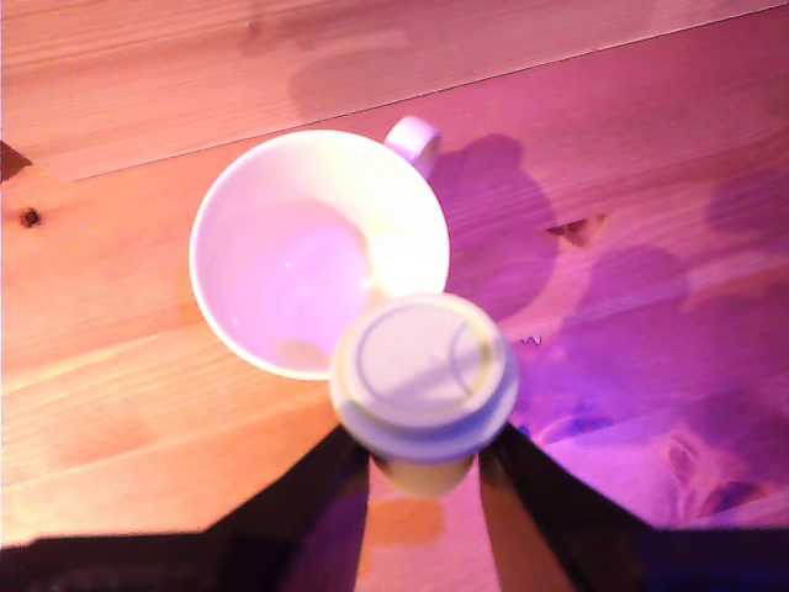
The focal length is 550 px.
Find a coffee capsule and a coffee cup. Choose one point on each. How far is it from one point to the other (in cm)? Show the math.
Coffee capsule: at (422, 375), depth ≈ 9.3 cm
Coffee cup: at (296, 267), depth ≈ 24.4 cm
Gap across the image ≈ 5.6 cm
Depth gap = 24.4 − 9.3 = 15.1 cm
Distance = √(gap across the image² + depth gap²) = √(5.6² + 15.1²) = 16.1 cm
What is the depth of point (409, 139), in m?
0.192
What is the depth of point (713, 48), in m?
0.281
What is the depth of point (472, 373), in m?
0.092
